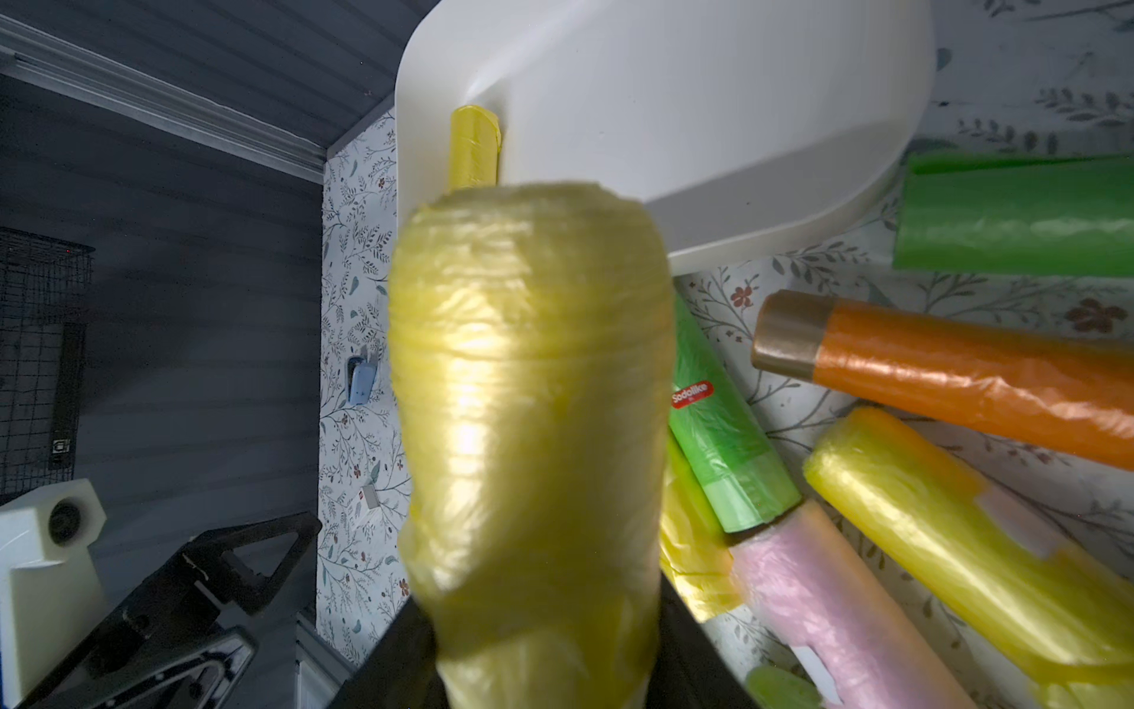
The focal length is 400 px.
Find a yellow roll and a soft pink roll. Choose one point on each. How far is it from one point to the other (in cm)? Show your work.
Yellow roll: at (1017, 579), depth ≈ 15.0 cm
Soft pink roll: at (812, 592), depth ≈ 18.8 cm
Gap across the image ≈ 5.8 cm
Depth gap = 18.8 − 15.0 = 3.8 cm
Total distance = √(gap across the image² + depth gap²) = √(5.8² + 3.8²) = 6.9 cm
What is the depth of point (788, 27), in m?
0.24
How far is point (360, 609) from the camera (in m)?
0.53
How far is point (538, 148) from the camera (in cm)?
36.0
